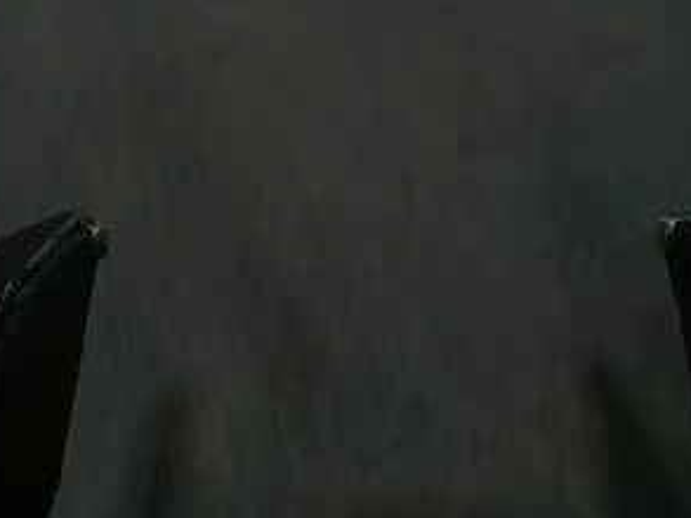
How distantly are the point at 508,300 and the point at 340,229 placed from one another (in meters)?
0.040

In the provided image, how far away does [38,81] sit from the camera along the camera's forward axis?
0.255 m

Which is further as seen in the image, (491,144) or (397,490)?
(491,144)

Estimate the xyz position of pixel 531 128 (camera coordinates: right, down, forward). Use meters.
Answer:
(0.045, -0.032, 0.233)

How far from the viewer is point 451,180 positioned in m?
0.224

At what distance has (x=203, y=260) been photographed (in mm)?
214

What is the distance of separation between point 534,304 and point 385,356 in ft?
0.109

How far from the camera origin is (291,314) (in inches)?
8.11

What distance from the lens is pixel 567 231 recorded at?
0.703 ft

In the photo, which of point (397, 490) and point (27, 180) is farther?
point (27, 180)

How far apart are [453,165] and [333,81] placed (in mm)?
42

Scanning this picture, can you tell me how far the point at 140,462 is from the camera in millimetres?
193

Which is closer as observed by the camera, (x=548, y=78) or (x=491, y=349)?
(x=491, y=349)

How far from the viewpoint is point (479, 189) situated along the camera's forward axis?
22.2 centimetres

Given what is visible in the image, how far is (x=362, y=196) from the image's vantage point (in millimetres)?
222

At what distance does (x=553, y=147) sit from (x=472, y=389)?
0.219ft

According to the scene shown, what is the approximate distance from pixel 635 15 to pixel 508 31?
0.037m

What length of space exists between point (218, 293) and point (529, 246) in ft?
0.225

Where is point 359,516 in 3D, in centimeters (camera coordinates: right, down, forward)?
(0.2, 4.7, 18.4)

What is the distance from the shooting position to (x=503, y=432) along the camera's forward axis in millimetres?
191

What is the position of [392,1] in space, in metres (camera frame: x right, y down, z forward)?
(0.013, -0.073, 0.268)
